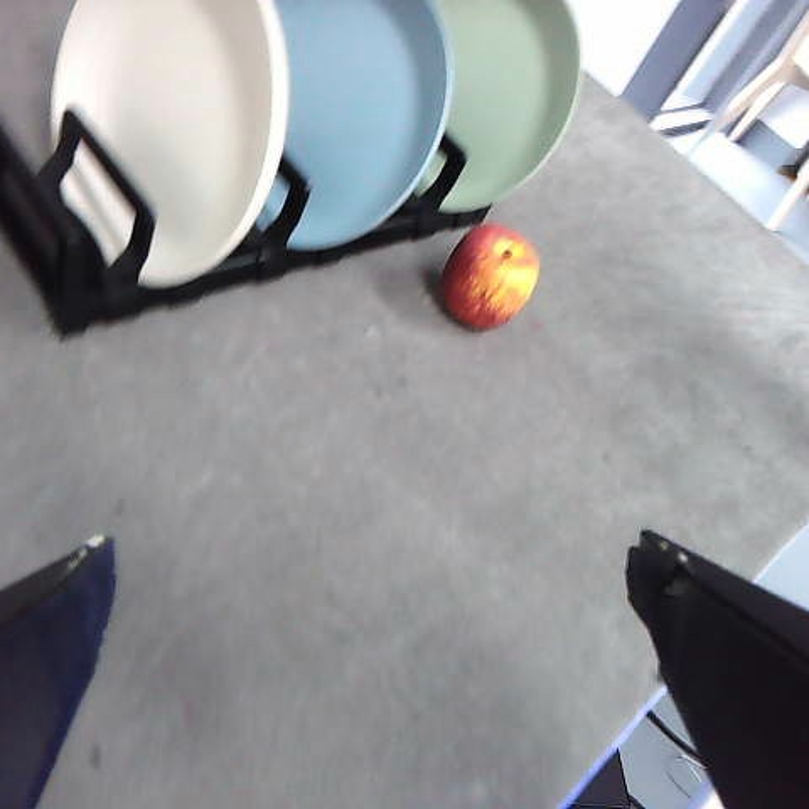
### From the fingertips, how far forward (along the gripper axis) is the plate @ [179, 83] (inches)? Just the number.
16.1

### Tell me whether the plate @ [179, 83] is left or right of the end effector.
left

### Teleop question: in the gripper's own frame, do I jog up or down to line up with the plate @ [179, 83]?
up

